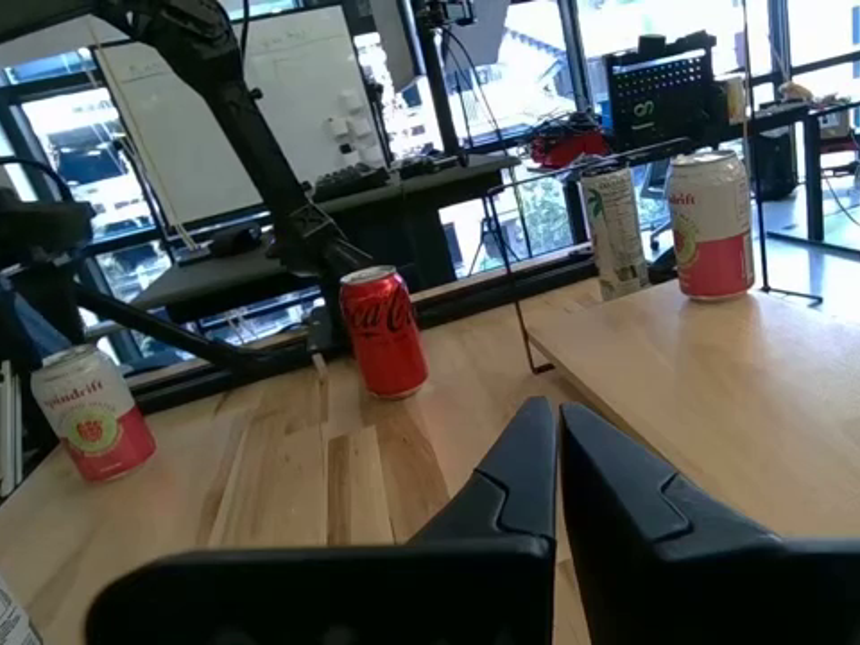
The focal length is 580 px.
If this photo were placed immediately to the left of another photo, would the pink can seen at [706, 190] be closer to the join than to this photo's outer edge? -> yes
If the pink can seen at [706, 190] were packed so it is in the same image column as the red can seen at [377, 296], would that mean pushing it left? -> yes
